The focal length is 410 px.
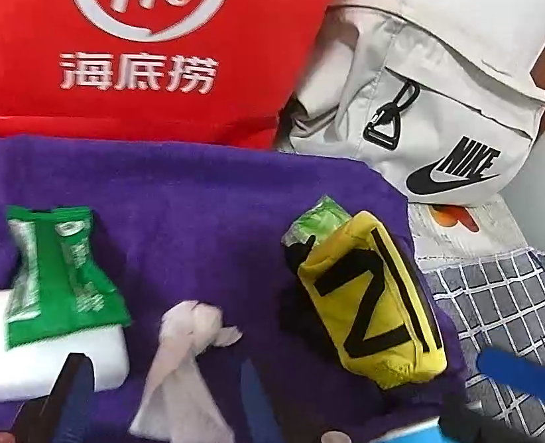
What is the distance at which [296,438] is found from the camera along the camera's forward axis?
0.08 metres

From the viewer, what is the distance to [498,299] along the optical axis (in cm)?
38.6

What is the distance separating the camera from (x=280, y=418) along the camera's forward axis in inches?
3.30

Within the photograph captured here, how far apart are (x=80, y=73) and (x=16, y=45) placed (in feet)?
0.14

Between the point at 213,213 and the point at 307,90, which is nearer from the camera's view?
the point at 213,213

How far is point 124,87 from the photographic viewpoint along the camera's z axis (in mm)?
236

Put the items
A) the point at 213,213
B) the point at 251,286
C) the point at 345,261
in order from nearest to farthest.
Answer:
the point at 345,261 < the point at 251,286 < the point at 213,213

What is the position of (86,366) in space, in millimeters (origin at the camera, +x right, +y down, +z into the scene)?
(-51, 41, 100)

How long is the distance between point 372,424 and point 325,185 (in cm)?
18.6

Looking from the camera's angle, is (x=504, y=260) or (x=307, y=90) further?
(x=504, y=260)

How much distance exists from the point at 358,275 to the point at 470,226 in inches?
10.71

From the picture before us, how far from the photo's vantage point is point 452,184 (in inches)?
15.48

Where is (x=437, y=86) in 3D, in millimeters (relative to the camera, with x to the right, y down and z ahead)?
(147, -115, 317)

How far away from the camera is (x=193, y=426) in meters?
0.18

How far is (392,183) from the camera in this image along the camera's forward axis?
1.211 feet

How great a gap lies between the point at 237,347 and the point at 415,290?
0.362ft

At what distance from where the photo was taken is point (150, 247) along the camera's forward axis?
0.25 metres

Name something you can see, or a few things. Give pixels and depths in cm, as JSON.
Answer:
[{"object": "tissue", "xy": [184, 384], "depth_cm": 19.6}, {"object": "towel", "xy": [207, 212], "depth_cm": 29.2}, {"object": "grey bag", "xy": [426, 113], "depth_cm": 33.0}, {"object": "sponge", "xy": [35, 358], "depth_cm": 15.2}, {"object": "green sachet", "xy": [61, 278], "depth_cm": 16.8}]
